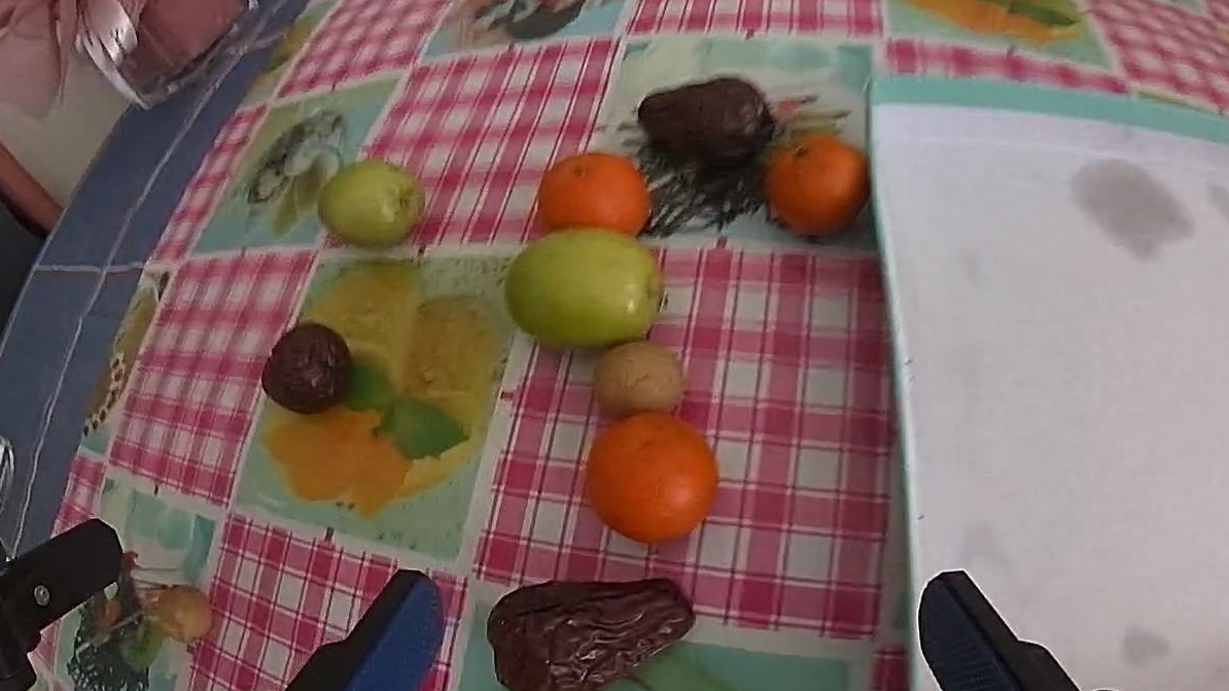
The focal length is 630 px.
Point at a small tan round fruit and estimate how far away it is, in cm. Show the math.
Location: (636, 377)
Opposite edges: (593, 383), (683, 373)
Apparent span = √((683 - 593)² + (383 - 373)²) = 91 px
True span ≈ 2.6 cm
Depth = focal length · true span / apparent span = 630 · 2.6 / 91 = 18.0 cm
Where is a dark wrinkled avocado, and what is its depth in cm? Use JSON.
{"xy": [310, 363], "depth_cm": 19.5}
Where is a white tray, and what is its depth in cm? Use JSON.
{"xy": [1185, 423], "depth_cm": 16.1}
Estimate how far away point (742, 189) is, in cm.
22.5
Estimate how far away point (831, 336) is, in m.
0.197
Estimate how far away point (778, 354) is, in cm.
19.7
